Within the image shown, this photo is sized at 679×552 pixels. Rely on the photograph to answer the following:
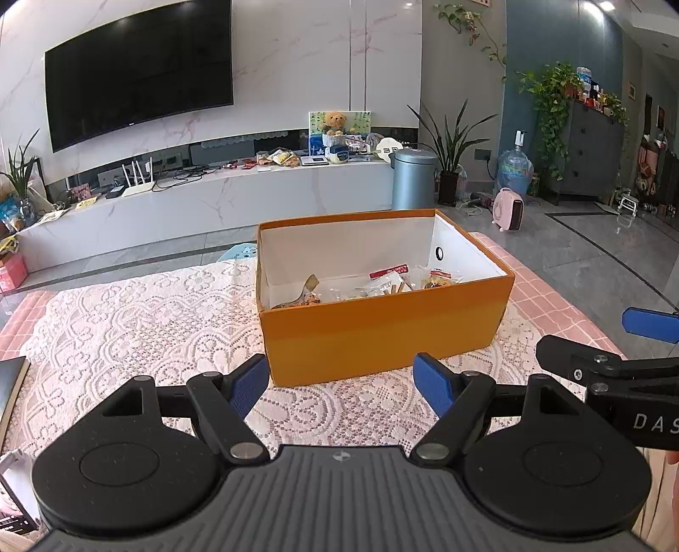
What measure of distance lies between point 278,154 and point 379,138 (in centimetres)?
64.1

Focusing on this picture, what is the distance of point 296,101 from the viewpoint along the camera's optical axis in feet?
5.33

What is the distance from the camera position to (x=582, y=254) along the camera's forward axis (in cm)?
150.2

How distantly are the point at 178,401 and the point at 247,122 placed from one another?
187.8cm

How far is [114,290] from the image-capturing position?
0.51 m

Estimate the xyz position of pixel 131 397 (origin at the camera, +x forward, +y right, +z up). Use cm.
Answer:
(7.5, -6.2, -3.4)

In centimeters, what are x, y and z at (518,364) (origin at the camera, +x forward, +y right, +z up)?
(36.5, 23.6, -10.9)

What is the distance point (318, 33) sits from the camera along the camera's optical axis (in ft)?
4.63

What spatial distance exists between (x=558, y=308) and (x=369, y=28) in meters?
1.89

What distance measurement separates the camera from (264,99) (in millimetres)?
1566

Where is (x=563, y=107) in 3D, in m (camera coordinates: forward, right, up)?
(1.778, 1.786, 1.415)

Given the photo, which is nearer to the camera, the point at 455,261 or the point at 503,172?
the point at 455,261

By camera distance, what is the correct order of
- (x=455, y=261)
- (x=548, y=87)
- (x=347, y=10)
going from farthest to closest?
(x=548, y=87)
(x=347, y=10)
(x=455, y=261)

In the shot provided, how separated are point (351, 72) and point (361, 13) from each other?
16.70 inches

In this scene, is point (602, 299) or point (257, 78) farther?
point (257, 78)

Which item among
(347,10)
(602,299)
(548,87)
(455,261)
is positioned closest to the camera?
(455,261)

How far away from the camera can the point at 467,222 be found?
5.861ft

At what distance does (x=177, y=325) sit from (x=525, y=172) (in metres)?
2.43

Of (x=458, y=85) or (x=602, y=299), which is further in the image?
(x=458, y=85)

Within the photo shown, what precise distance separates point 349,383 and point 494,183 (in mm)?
2476

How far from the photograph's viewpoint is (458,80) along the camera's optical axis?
177.7cm

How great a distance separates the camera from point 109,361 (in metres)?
0.36

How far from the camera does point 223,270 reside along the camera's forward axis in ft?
1.83
